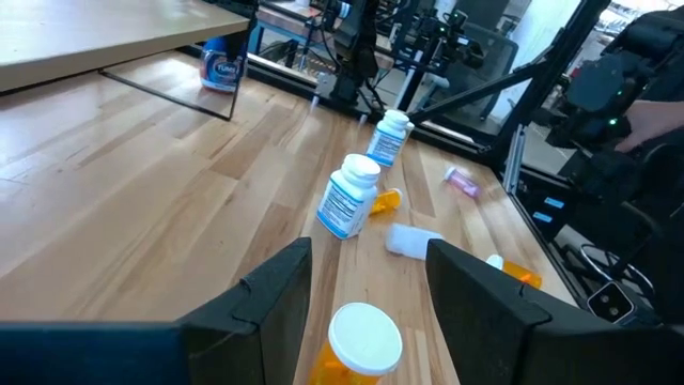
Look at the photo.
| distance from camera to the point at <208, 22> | 36 cm |
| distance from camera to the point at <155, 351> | 3 cm |
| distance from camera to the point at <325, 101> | 73 cm |
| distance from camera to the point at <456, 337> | 8 cm |
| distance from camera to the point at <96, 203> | 30 cm |
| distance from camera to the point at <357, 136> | 66 cm |
